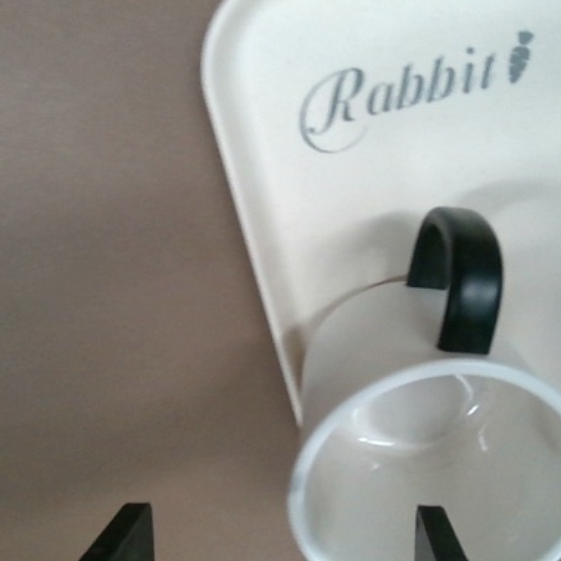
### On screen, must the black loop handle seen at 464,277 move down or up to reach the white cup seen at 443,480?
down

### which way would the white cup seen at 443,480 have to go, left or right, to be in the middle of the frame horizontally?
left

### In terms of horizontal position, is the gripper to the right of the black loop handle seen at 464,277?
No

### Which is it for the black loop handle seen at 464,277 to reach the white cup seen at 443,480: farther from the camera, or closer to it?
farther

